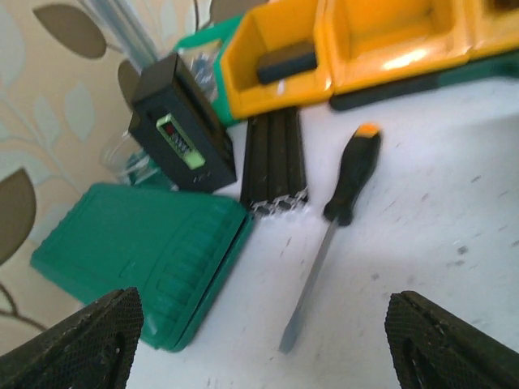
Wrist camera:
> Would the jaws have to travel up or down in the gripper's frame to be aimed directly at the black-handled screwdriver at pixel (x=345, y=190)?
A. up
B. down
B
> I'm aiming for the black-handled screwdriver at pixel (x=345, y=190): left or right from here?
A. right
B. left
A
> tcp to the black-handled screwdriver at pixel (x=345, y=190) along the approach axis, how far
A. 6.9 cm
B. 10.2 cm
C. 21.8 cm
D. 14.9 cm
D
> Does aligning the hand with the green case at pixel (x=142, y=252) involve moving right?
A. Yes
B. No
B
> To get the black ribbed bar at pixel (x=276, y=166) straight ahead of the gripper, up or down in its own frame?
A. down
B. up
A
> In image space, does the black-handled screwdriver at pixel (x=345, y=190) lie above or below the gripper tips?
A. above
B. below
A
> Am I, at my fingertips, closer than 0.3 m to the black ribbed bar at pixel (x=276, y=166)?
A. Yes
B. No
A
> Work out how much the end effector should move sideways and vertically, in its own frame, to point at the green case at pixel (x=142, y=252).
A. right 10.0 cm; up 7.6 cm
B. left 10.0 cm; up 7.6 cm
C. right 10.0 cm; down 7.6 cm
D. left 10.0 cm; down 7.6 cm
D
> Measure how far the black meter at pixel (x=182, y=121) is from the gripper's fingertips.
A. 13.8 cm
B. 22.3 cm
B
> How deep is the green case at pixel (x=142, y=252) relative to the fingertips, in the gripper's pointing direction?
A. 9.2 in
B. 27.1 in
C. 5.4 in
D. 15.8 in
C
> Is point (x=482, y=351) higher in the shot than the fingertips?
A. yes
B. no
B
